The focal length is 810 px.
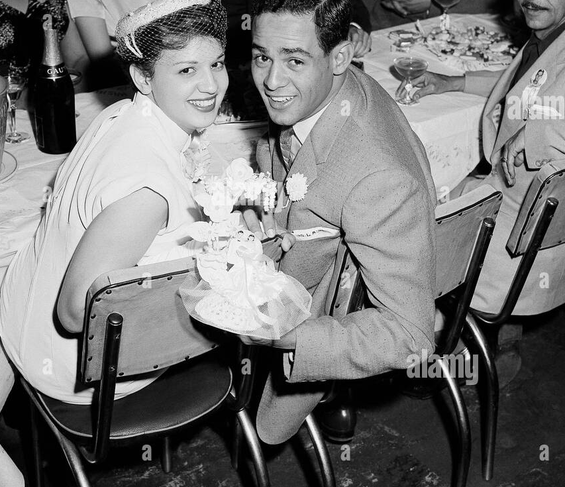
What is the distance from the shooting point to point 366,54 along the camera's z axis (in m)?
3.30

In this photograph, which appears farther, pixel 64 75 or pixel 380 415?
pixel 380 415

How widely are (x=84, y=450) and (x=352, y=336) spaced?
2.30 feet

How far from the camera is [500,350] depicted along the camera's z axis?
3.06 metres

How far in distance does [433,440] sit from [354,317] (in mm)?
1167

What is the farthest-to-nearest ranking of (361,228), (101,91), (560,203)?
1. (101,91)
2. (560,203)
3. (361,228)

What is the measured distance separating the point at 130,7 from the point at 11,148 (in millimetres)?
1242

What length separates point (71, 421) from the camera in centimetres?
192

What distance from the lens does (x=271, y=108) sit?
202 cm

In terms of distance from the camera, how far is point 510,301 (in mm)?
2478

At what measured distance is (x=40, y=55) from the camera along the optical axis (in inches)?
134

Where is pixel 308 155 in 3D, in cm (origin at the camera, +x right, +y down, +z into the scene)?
(6, -21, 194)

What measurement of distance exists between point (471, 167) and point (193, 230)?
1.68 metres

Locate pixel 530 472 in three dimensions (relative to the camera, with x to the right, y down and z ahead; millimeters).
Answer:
(807, 745, 2701)

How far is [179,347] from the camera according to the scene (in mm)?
1797

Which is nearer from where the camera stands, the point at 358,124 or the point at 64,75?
the point at 358,124

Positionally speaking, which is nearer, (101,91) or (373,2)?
(101,91)

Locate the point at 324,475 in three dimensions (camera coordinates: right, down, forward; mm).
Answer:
(107, 597, 2116)

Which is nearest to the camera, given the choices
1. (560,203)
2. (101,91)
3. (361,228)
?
(361,228)

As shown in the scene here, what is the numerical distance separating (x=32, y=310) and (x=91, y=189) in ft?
1.23

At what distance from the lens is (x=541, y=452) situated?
279 centimetres

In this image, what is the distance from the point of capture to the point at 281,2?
1922mm

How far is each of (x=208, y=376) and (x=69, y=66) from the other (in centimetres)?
194
